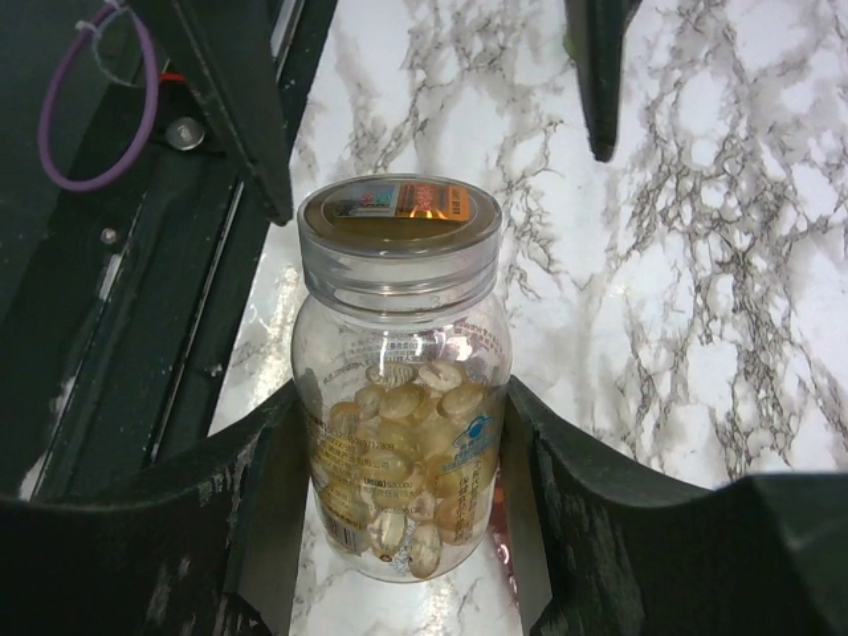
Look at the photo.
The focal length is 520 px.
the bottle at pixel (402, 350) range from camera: 0.099 meters
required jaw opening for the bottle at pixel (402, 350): 0.048 meters
